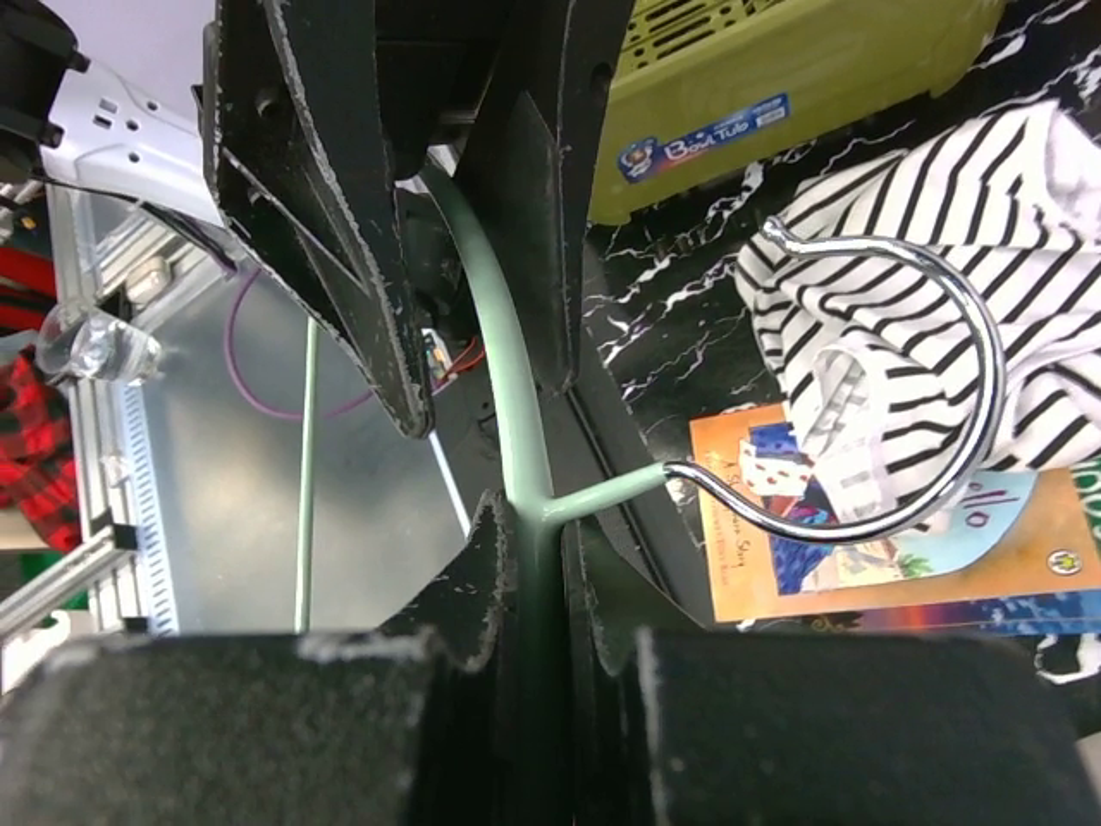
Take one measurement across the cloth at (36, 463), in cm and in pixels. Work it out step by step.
Physical span ≈ 32.2 cm
Opposite edges: (29, 348), (41, 537)
Span in the image = √((41 - 29)² + (537 - 348)²) = 189 px
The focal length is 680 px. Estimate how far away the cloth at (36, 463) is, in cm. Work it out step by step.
Distance from the camera = focal length · physical span / span in the image = 680 · 32.2 / 189 = 115.9 cm
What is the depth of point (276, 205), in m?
0.163
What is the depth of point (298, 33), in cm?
11.8
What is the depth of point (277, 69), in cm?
14.3
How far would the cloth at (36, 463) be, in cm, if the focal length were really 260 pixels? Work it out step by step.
Distance from the camera = focal length · physical span / span in the image = 260 · 32.2 / 189 = 44.3 cm
